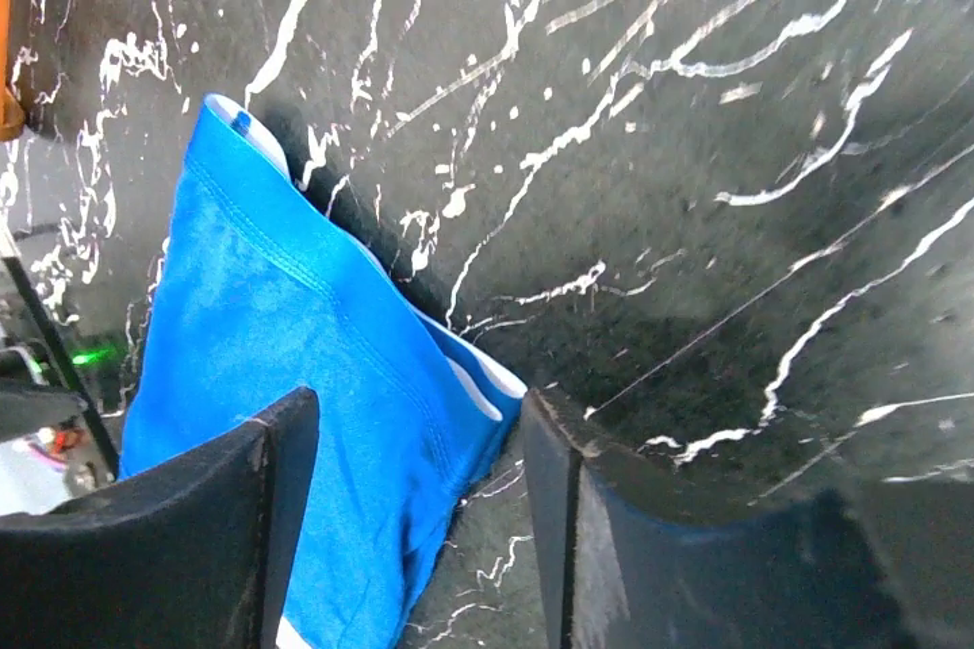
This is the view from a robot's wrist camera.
Gripper pointing at the fabric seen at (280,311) with under 3 cm of offset from its axis?
(A) No (B) Yes
=> (A)
Forward distance along the tool axis, fingertips to the fabric?
(A) 1.4 cm (B) 6.0 cm (C) 2.8 cm
=> (B)
